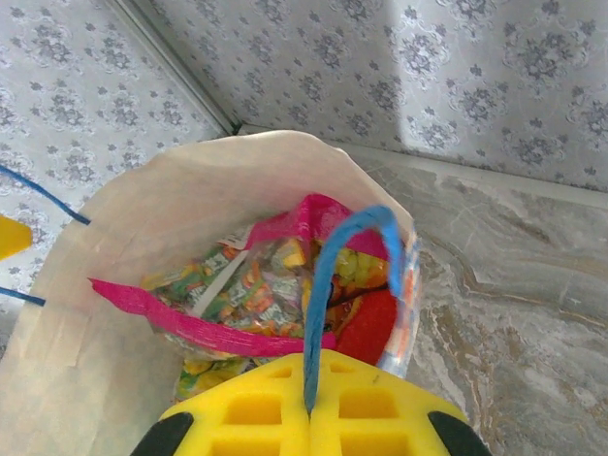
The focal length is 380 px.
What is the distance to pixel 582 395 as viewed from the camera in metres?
0.33

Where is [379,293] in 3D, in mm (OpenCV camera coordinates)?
(63, 54, 314)

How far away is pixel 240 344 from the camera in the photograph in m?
0.27

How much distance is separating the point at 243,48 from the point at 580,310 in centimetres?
52.1

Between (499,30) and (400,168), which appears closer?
(499,30)

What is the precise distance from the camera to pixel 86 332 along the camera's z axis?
301 mm

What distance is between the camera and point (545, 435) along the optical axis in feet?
1.08

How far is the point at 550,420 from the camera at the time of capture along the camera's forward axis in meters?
0.33

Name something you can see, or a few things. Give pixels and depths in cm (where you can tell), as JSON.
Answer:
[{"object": "blue cord handle", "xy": [324, 276]}, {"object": "red packet", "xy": [368, 329], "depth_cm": 29.7}]

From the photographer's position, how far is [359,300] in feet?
1.04

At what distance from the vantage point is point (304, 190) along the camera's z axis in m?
0.31

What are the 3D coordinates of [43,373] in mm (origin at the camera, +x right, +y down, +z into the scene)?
(-188, 105, 271)

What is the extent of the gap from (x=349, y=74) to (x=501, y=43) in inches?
7.28

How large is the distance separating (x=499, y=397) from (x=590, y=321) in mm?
112

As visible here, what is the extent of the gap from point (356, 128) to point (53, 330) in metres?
0.45

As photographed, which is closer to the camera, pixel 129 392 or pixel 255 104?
pixel 129 392

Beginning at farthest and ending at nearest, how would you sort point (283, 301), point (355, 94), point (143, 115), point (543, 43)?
point (143, 115), point (355, 94), point (543, 43), point (283, 301)

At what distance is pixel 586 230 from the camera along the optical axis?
395 mm
